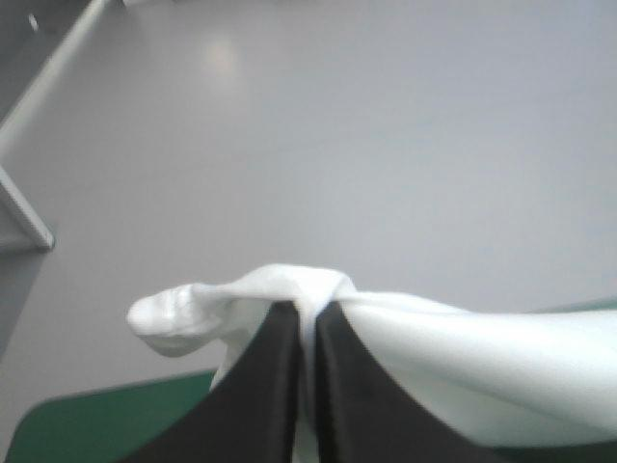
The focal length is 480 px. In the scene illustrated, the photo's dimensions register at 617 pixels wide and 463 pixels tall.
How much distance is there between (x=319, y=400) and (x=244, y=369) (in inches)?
0.93

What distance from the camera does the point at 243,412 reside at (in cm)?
7.1

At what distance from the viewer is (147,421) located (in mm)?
482

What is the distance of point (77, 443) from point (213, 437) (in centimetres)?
50.8

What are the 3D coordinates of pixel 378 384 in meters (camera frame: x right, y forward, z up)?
(0.012, 0.080, -0.029)

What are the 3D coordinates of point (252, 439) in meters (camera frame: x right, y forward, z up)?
(-0.007, 0.063, -0.030)

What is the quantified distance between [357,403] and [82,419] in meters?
0.52

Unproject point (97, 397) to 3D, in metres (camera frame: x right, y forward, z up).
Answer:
(-0.220, 0.512, -0.202)

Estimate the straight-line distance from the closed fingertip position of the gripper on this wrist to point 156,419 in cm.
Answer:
43.1

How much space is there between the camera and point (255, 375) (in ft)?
0.27

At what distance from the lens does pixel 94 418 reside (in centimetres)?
49.5

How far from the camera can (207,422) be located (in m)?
0.07

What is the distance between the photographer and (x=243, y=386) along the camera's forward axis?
0.08 m

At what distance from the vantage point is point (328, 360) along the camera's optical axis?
0.286ft

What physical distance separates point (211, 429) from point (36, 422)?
0.55 meters

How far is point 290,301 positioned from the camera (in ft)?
0.37

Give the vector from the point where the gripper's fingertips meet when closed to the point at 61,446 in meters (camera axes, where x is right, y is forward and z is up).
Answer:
(-0.243, 0.358, -0.205)

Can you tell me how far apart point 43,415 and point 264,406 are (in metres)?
0.55

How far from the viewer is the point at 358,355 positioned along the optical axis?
0.09 meters

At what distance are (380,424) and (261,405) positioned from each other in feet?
0.06
